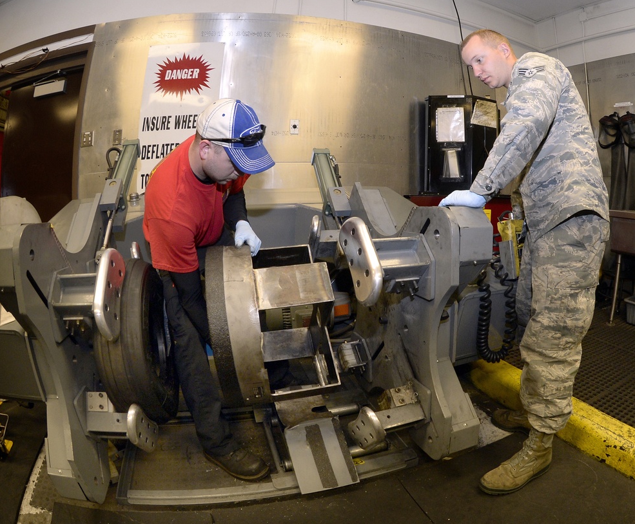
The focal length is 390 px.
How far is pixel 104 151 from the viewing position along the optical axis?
3.72 meters

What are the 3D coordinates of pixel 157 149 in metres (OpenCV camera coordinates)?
(-1.45, -1.02, 3.56)

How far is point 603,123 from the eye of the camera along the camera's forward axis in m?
4.31

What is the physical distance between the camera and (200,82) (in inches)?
140

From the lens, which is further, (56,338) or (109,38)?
(109,38)

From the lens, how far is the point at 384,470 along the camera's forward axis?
1630mm

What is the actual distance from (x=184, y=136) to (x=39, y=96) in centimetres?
218

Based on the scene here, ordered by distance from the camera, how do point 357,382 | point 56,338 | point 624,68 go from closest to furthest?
point 56,338 → point 357,382 → point 624,68

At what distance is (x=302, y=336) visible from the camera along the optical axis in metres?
1.78

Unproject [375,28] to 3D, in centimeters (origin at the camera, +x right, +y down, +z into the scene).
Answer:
(57, -229, 382)

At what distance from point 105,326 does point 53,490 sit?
99cm

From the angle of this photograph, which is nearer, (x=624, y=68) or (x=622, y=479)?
(x=622, y=479)

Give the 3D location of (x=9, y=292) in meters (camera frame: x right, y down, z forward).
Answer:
(-1.01, 0.10, 1.28)

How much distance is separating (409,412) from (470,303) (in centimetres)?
79

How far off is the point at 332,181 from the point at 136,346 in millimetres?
1479

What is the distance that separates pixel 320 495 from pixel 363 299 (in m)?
0.85

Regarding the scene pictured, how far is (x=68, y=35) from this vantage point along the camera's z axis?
3.99 metres

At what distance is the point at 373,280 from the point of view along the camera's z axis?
1.23 metres

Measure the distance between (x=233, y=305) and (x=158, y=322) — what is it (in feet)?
2.28

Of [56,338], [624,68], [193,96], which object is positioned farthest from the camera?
[624,68]

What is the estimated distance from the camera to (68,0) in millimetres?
4057

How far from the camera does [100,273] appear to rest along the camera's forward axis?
129 cm
